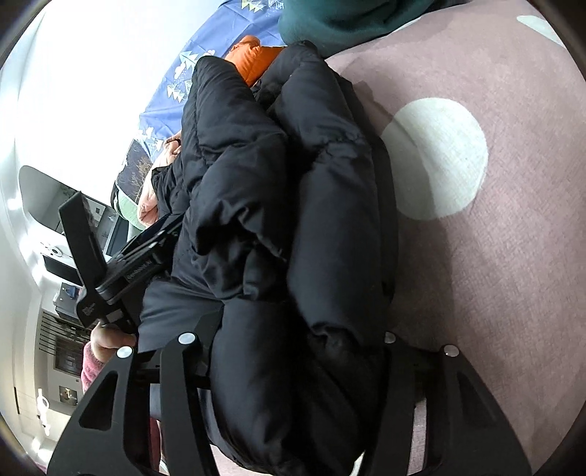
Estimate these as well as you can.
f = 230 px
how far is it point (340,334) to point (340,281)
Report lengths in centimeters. 2
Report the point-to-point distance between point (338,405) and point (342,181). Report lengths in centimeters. 9
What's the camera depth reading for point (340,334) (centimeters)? 7
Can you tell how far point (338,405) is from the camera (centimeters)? 5
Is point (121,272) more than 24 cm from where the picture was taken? no
